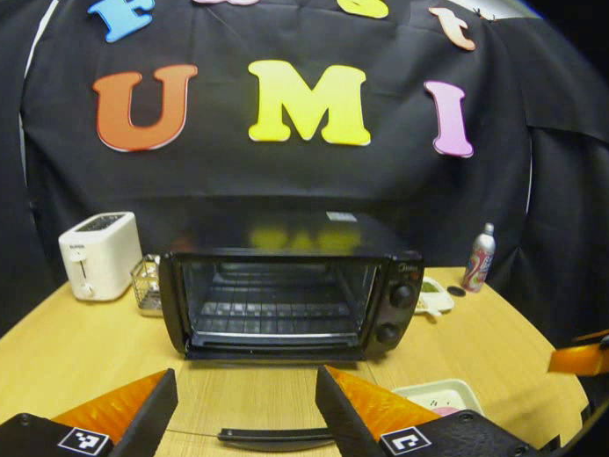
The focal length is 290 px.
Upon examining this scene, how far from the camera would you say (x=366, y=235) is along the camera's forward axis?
0.386 meters

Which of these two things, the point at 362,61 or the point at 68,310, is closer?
the point at 68,310

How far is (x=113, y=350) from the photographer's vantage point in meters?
0.311

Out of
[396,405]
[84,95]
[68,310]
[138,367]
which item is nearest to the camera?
[396,405]

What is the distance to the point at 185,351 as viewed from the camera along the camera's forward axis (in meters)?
0.317

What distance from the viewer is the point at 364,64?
68.0 centimetres

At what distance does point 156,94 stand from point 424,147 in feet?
2.508

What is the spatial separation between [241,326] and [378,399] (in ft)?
1.000

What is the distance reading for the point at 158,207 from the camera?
66.3 centimetres

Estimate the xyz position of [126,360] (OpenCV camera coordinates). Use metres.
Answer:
(-0.248, 0.213, 0.299)

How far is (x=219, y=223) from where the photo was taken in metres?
0.412

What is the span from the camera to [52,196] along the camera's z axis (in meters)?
0.573

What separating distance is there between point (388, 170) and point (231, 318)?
61.4 centimetres

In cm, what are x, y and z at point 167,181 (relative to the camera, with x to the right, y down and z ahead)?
(-34.7, -14.7, 65.4)

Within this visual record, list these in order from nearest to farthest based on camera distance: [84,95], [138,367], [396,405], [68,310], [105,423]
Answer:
[105,423] < [396,405] < [138,367] < [68,310] < [84,95]

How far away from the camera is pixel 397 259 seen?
0.315 meters

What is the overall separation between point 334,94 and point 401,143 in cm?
24.0

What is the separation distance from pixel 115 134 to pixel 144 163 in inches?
5.33

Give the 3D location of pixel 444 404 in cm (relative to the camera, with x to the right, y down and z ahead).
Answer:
(20.3, 25.0, 26.8)

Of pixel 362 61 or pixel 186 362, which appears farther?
pixel 362 61

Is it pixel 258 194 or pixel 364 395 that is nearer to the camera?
pixel 364 395

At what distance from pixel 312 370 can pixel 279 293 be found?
6.42 inches

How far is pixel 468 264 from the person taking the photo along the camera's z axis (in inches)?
23.58
